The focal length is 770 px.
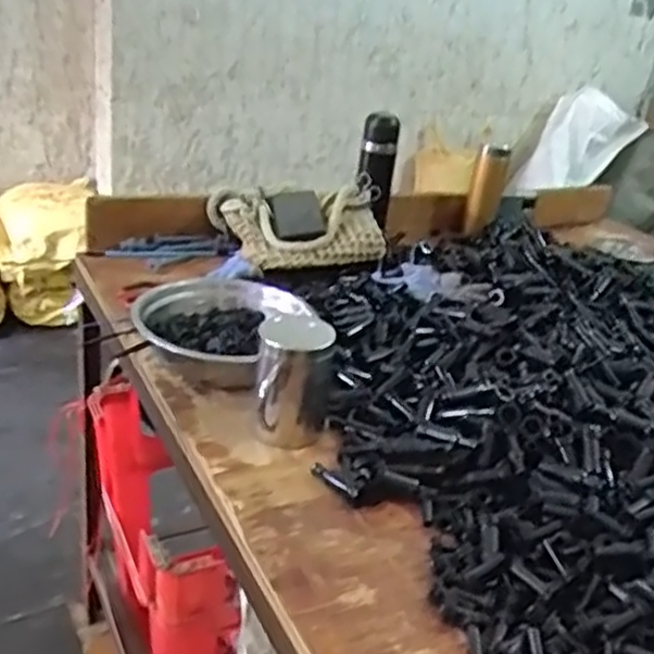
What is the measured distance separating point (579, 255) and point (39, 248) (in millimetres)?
1659

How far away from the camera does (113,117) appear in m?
2.451

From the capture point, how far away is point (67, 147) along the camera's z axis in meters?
2.748

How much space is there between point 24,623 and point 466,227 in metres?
1.101

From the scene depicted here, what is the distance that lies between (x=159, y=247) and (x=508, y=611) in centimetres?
80.8

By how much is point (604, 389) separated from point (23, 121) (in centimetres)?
226.6

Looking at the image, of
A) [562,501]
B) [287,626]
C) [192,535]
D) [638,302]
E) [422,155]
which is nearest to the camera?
[287,626]

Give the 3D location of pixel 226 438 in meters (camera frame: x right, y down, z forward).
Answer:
(-0.104, 0.116, 0.805)

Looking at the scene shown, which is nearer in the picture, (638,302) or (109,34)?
(638,302)

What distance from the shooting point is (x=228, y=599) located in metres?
1.024

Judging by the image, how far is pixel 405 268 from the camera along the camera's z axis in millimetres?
1169

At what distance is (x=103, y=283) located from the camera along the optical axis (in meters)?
1.155

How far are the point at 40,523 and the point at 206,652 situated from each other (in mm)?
611

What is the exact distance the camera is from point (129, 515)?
1341mm

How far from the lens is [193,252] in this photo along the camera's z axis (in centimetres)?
123.4

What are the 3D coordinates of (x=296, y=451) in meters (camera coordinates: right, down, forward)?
(-0.032, 0.128, 0.795)

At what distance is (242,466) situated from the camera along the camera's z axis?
76.6 centimetres

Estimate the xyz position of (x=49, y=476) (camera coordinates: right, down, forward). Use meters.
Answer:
(-0.654, 0.352, 1.834)

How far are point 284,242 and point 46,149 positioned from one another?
165.8 cm

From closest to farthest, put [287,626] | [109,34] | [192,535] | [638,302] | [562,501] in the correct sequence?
[287,626]
[562,501]
[638,302]
[192,535]
[109,34]

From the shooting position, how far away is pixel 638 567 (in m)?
0.604

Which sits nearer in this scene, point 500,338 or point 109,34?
point 500,338

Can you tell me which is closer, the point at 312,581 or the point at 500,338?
the point at 312,581
